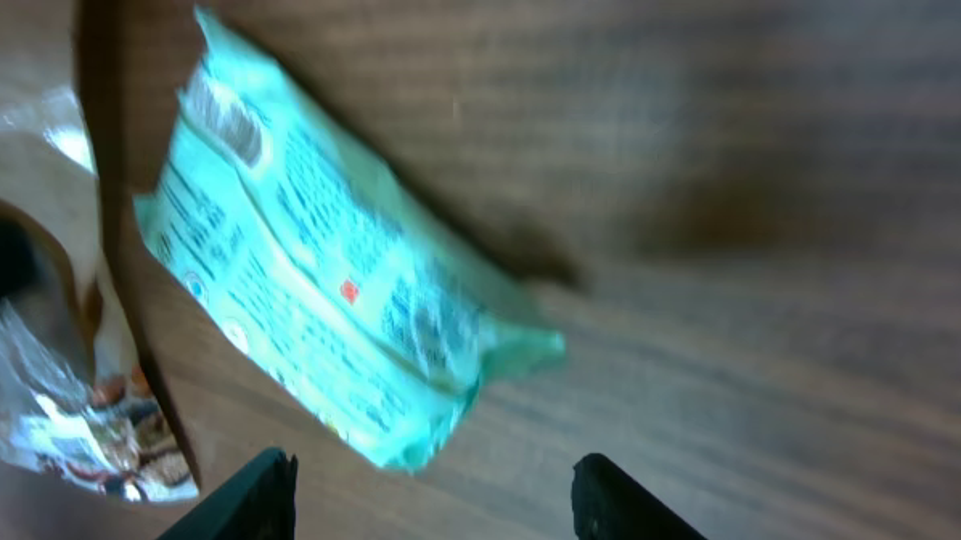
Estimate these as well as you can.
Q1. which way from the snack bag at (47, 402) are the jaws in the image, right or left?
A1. Right

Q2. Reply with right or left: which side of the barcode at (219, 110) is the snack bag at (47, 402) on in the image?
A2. Left

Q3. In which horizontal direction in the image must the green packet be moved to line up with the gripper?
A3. Right

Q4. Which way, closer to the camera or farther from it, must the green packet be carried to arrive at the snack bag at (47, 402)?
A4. Farther

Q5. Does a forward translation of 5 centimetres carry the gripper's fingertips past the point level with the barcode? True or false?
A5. False

